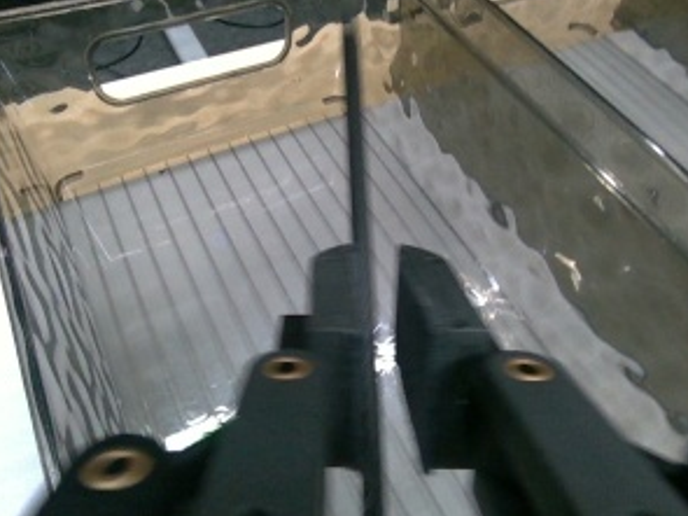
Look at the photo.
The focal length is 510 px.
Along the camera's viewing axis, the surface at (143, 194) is 0.219m out.
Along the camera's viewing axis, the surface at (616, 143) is 0.160m out.
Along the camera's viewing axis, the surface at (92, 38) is 0.182m out.
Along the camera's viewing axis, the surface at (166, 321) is 0.188m out.
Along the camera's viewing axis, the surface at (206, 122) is 0.232m out.
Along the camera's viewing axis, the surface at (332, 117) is 0.255m out.
